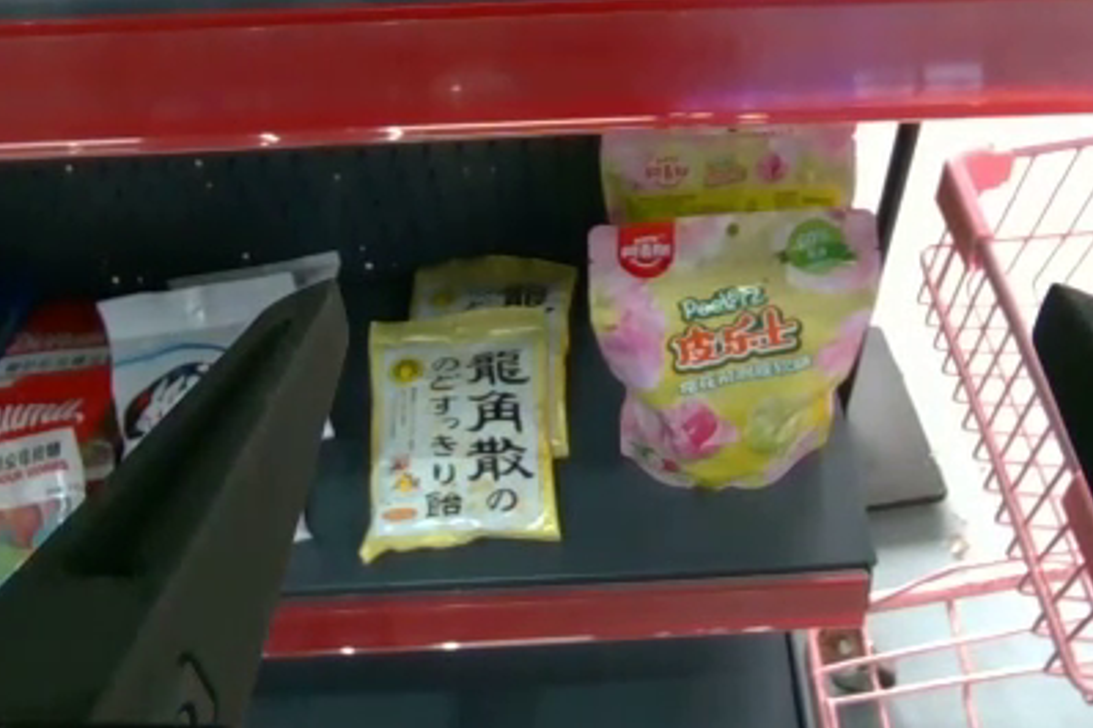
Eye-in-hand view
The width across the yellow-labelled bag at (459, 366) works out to one hundred twenty-two millimetres.
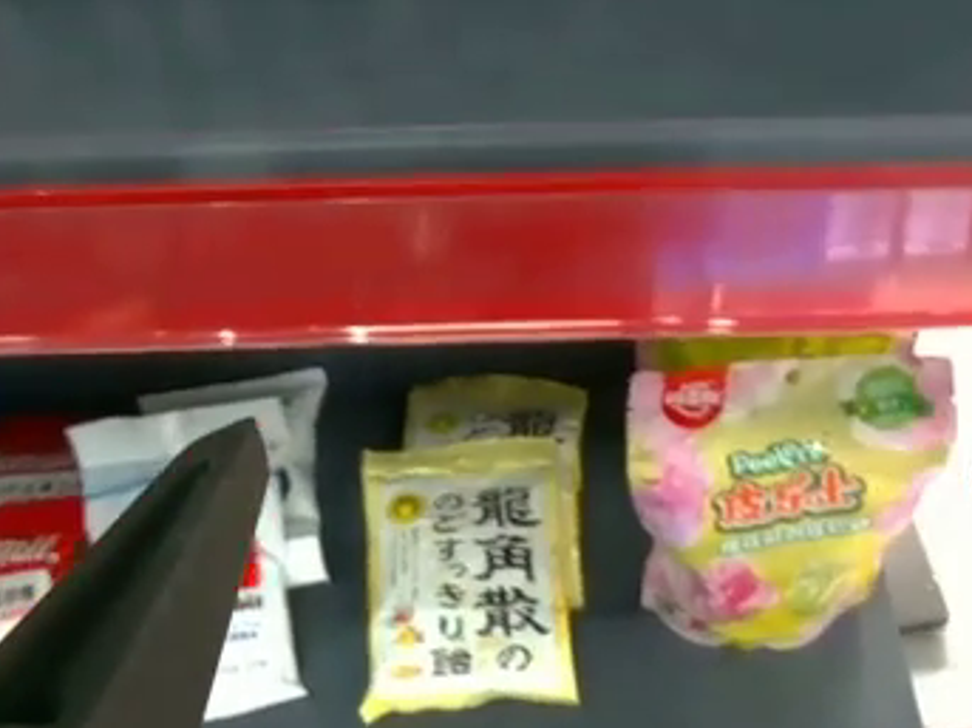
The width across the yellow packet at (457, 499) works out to one hundred twenty-three millimetres.
